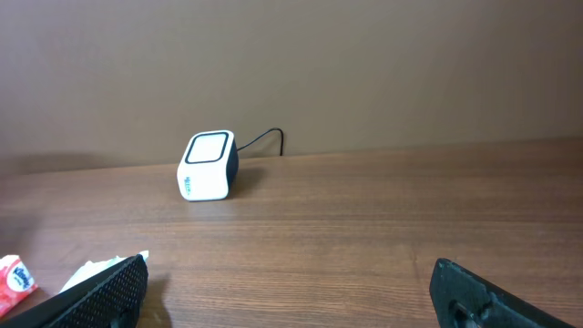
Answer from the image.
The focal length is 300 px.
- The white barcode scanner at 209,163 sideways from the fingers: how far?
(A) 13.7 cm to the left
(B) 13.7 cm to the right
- (A)
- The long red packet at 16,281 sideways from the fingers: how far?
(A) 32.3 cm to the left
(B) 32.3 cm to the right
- (A)
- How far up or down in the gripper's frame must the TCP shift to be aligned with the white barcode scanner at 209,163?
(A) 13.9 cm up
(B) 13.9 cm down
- (B)
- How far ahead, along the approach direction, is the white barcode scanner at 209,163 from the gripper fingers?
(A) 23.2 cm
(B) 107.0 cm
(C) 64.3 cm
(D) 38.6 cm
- (D)
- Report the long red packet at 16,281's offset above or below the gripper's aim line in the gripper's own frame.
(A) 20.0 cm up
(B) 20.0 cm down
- (B)
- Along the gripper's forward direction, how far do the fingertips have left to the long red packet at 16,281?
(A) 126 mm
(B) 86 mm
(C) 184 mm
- (C)
